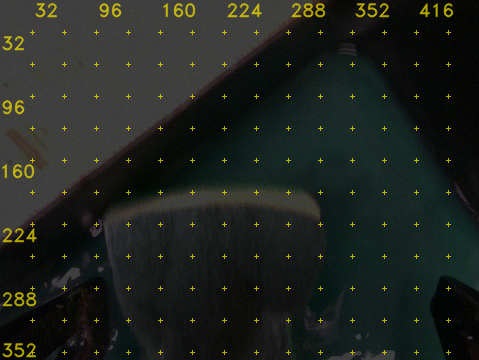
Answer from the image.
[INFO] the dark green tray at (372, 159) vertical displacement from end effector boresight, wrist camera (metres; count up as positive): 0.03
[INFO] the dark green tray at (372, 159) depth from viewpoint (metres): 0.12
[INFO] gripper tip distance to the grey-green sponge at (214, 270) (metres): 0.02
